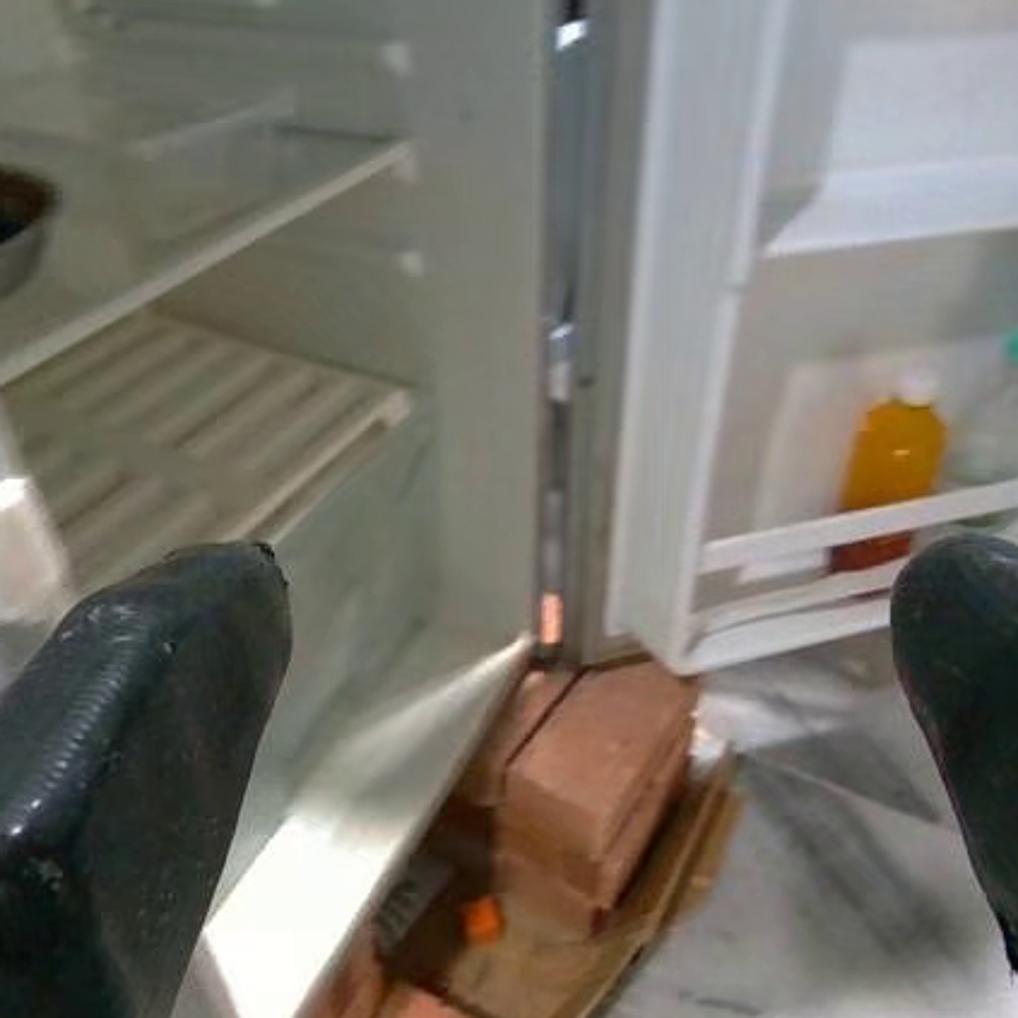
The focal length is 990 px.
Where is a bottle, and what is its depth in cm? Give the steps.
Position in the image: (992, 444)
Edges: (983, 483), (1017, 330)
Size in pixels = √((1017 − 983)² + (483 − 330)²) = 157 px
Actual size ≈ 12.6 cm
Depth = focal length × actual size ÷ size in pixels = 990 × 12.6 ÷ 157 = 79.5 cm
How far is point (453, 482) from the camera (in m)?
0.77
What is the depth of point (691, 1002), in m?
0.85
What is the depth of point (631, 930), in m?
0.85
